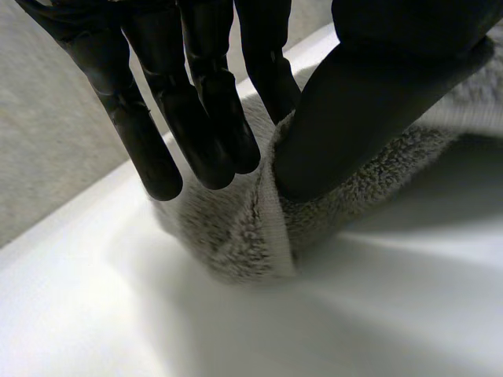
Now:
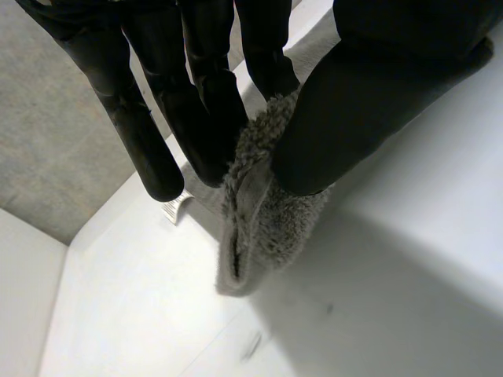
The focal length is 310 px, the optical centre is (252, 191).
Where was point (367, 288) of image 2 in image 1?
out of view
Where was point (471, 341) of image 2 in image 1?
out of view
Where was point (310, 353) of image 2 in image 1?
out of view
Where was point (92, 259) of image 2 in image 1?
out of view
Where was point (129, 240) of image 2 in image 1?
out of view
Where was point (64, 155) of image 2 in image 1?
out of view
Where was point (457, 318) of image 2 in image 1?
out of view
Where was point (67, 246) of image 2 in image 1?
out of view
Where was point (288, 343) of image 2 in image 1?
out of view
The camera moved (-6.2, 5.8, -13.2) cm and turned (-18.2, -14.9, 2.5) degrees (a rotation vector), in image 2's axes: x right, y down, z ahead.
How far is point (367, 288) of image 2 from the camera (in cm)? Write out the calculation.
Match in image 1: out of view, so can't triangulate
Estimated depth: about 15.7 cm
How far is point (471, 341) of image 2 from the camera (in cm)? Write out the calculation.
Match in image 1: out of view, so can't triangulate
Estimated depth: about 12.0 cm
